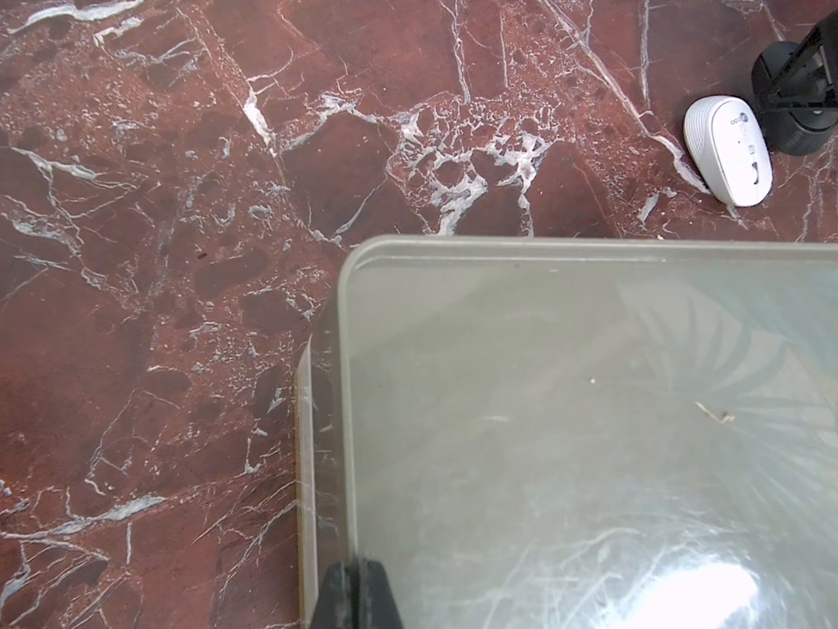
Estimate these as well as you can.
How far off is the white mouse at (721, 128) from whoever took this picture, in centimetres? 38.8
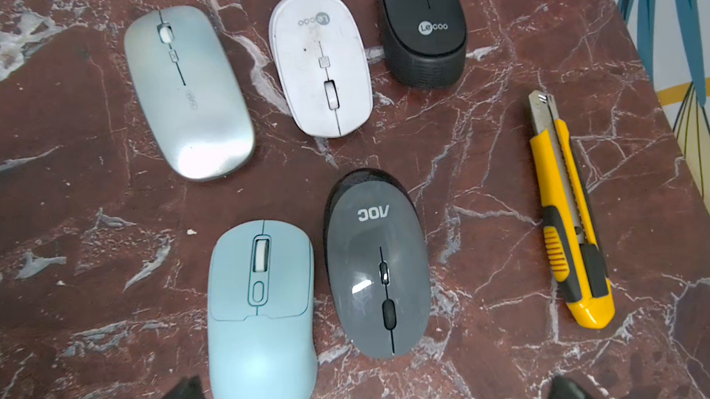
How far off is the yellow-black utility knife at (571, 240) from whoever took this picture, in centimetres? 24.2
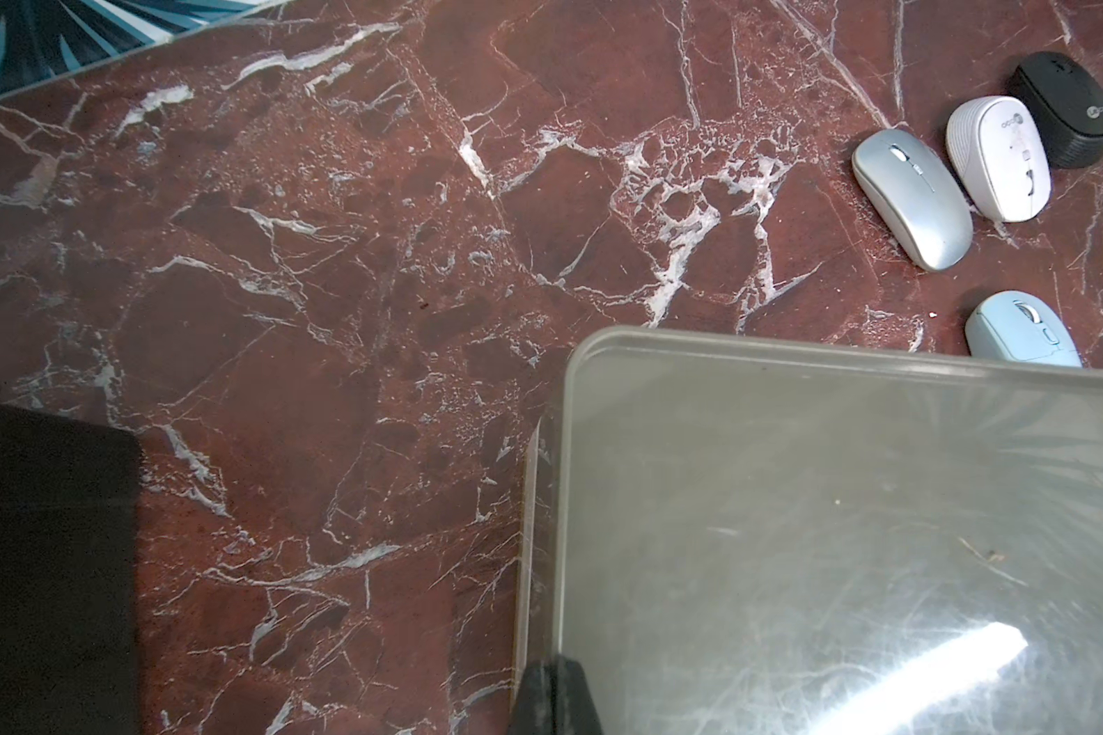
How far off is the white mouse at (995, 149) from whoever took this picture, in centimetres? 35.7
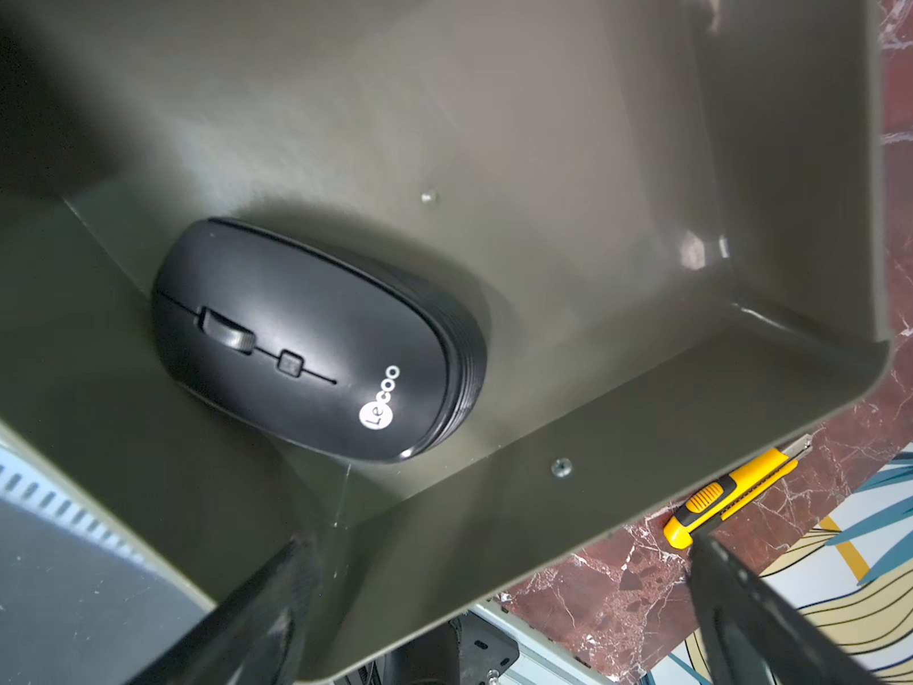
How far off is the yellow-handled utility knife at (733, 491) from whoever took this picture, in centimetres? 35.6
